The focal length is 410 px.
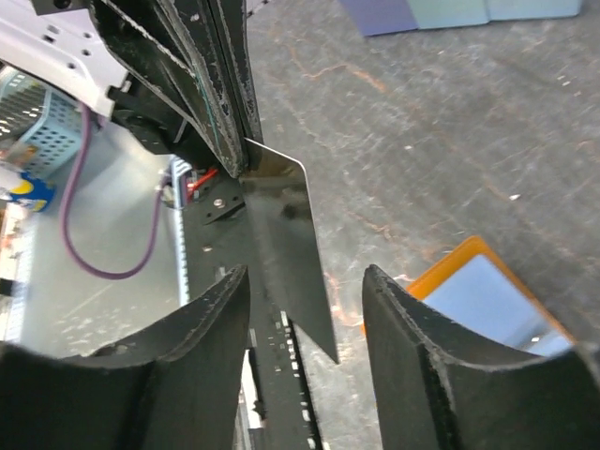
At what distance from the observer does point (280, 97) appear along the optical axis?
1.645ft

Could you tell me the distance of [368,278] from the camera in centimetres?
13.4

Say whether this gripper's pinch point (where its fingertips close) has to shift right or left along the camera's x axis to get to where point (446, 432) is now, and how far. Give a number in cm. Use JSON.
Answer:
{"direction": "right", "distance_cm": 2.0}

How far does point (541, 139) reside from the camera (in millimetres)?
309

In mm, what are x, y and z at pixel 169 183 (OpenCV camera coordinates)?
(-178, -57, 557)

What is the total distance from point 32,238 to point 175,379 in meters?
0.80

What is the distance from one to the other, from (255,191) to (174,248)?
0.38 metres

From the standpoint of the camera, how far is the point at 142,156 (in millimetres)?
626

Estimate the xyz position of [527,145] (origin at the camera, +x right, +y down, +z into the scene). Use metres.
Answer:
(0.179, -0.062, 0.313)

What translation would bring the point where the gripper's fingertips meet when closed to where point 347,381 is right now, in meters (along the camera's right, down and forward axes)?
(0.036, 0.108, 0.173)

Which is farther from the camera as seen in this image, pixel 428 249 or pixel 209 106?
pixel 428 249

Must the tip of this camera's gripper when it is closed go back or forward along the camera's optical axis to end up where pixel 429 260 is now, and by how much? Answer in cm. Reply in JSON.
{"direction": "forward", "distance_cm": 17.2}

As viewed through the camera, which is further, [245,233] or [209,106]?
[245,233]

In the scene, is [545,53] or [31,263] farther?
[31,263]

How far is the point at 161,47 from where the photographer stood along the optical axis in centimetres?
14.3

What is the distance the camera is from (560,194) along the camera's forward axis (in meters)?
0.29

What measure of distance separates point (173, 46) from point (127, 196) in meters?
0.51

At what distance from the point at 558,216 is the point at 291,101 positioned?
0.32 metres

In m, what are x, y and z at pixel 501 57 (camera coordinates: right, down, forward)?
(0.179, -0.149, 0.354)

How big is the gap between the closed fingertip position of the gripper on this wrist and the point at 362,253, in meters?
0.21

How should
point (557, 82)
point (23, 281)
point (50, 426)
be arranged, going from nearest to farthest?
1. point (50, 426)
2. point (557, 82)
3. point (23, 281)

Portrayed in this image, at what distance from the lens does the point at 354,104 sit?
0.43m

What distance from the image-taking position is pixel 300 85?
19.28 inches

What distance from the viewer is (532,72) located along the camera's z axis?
33.3 centimetres

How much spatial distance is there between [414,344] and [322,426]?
27.9 cm

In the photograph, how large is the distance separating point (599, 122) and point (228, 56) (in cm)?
29.1

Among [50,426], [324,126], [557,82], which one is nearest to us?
[50,426]
